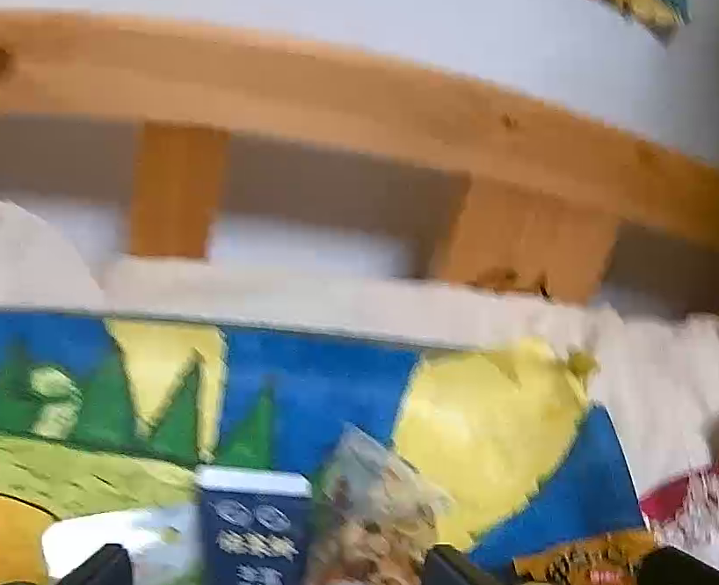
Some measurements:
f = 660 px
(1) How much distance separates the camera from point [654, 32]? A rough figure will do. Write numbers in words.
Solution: Forty-four centimetres.
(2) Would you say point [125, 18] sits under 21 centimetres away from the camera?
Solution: No.
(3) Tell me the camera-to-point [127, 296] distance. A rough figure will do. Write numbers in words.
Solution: Thirty-three centimetres.
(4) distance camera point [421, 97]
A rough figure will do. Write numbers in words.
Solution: Thirty-five centimetres.
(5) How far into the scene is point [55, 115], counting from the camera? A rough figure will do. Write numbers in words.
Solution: Thirty-two centimetres.
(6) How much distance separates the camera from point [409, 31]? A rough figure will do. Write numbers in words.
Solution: Forty centimetres.
